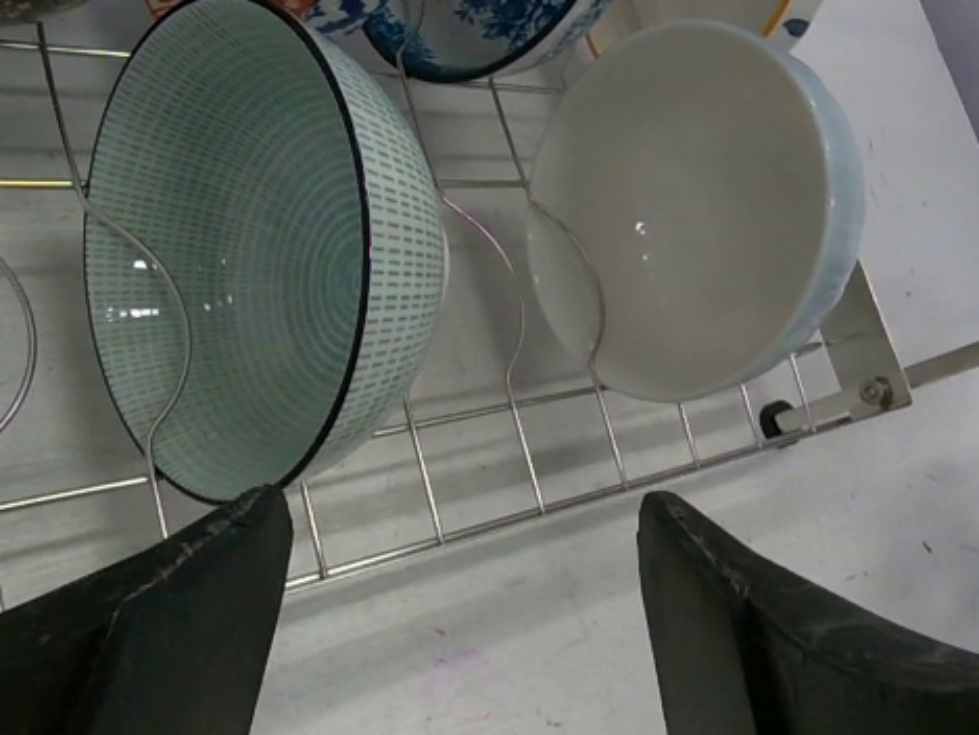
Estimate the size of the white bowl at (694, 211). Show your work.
Real span ≈ 11.1 cm
Opposite edges: (696, 21), (696, 397)
Span in pixels = 397 - 21 = 376 px
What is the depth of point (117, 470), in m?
0.244
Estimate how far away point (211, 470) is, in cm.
19.4
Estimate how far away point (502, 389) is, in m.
0.329
